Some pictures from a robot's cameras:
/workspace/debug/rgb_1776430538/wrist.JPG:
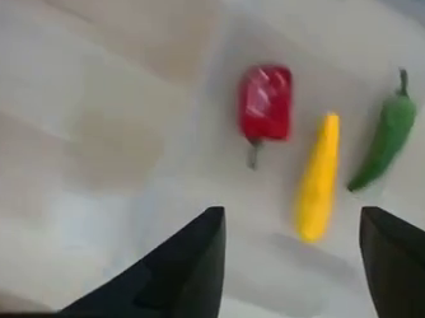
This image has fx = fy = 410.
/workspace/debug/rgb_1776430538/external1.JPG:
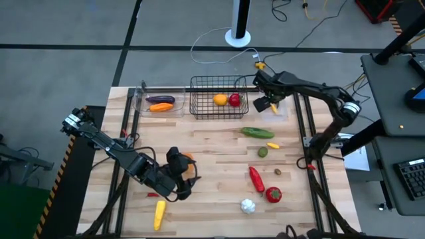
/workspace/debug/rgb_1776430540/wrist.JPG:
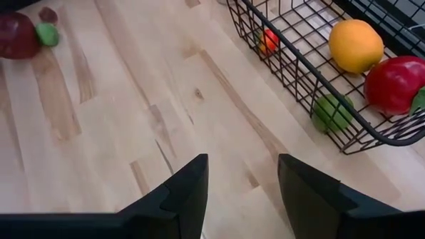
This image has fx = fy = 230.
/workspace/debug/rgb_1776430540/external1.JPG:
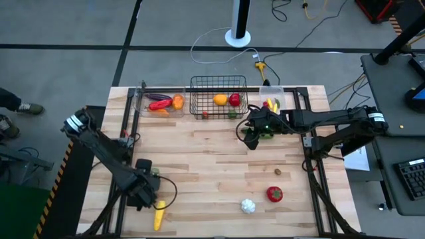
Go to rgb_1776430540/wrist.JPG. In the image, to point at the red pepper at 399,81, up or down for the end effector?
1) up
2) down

1

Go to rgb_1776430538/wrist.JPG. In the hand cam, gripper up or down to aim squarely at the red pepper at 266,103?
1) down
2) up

2

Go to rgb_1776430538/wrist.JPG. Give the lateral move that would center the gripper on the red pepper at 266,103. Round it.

0.01 m left

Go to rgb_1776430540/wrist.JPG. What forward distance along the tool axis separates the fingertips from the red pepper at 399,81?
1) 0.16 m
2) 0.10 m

1

